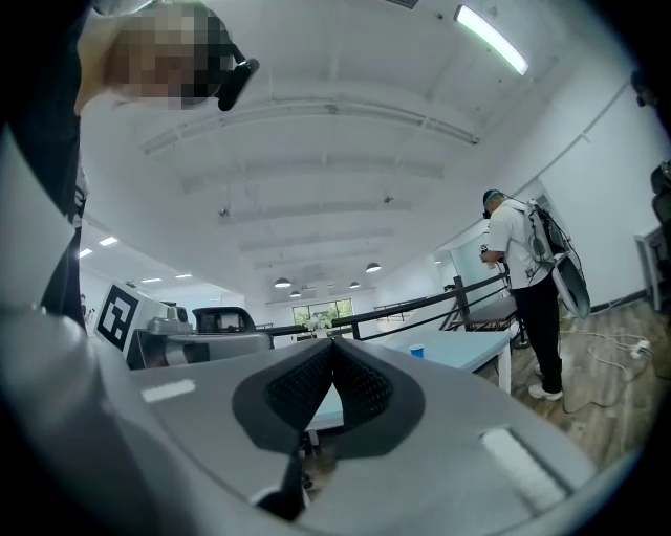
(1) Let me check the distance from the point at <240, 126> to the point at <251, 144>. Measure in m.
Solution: 0.38 meters.
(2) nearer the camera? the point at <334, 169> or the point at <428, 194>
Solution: The point at <334, 169>.
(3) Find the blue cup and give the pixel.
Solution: <417, 352>
